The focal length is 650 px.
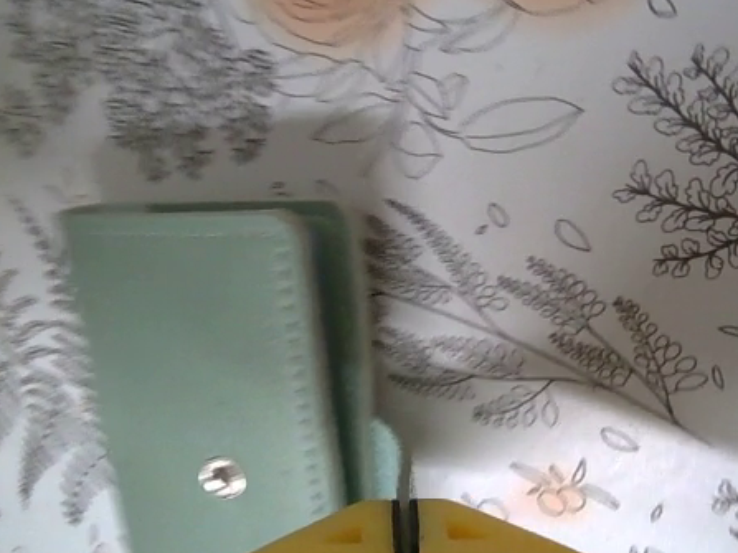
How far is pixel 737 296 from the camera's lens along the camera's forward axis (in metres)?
0.096

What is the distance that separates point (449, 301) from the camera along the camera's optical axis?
4.72 inches

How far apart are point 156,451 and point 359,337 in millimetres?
50

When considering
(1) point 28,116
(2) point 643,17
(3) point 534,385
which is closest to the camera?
(2) point 643,17

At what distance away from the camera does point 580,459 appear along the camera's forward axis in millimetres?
115

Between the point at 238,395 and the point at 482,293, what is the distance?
48mm

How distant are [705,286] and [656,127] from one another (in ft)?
0.085

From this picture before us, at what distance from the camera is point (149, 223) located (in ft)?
0.384

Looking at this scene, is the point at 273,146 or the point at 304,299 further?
the point at 273,146

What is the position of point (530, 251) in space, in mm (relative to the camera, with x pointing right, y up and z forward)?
(28, 4, 110)

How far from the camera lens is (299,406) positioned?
0.368 feet

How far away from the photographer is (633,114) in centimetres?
9.8

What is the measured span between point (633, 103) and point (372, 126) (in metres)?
0.046

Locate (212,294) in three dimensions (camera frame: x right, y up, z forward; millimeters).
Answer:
(-27, -3, 114)

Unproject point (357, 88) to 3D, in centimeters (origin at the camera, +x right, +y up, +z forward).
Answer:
(-0.2, 3.5, 11.9)

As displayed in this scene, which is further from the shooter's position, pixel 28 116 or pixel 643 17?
pixel 28 116

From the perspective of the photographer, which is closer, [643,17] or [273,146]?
[643,17]

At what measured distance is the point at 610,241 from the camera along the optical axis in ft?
0.340

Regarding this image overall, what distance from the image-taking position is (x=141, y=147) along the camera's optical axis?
149 millimetres

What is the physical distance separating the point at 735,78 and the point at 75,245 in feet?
0.388

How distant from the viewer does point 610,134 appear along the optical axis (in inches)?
3.94

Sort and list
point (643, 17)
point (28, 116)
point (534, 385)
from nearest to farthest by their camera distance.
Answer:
point (643, 17), point (534, 385), point (28, 116)

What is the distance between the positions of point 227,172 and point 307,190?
20 millimetres
